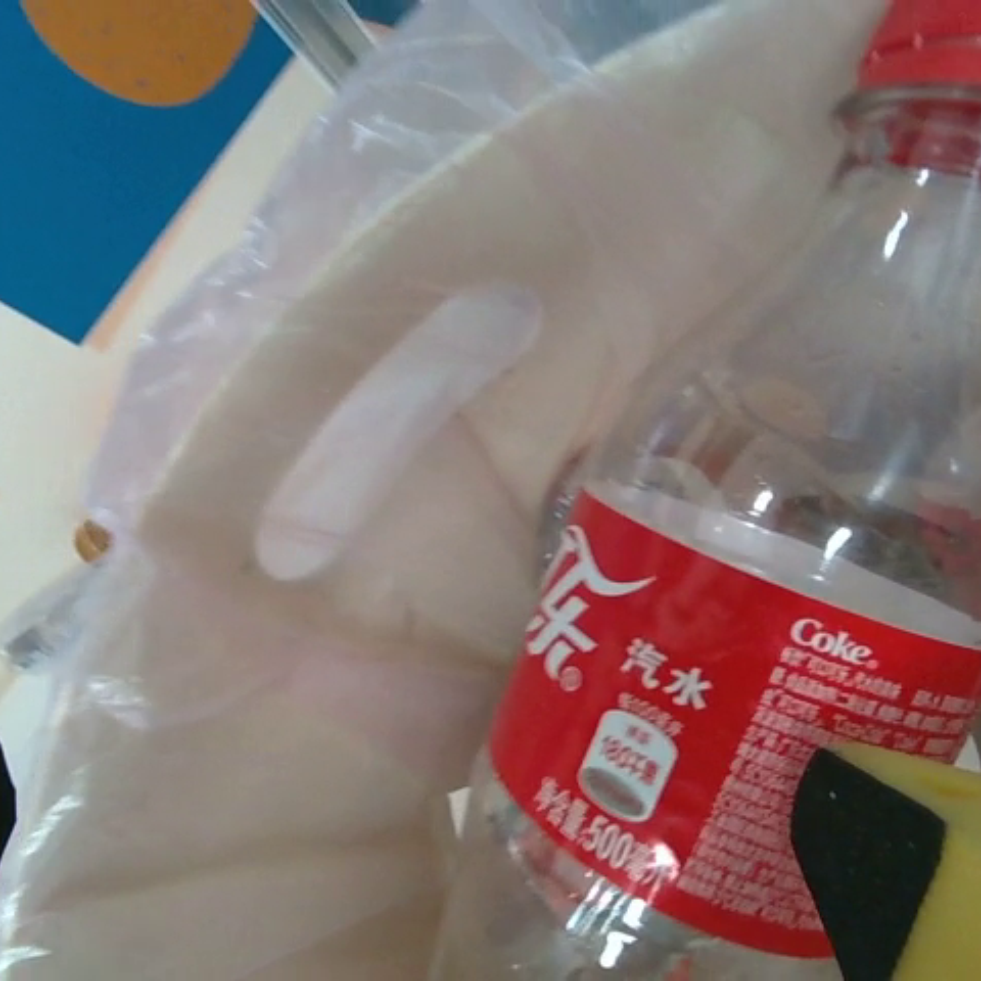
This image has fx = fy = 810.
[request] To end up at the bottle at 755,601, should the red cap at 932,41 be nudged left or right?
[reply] left
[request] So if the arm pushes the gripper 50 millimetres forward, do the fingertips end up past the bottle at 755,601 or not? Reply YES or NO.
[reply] YES
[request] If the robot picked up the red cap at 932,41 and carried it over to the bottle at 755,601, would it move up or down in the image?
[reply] down
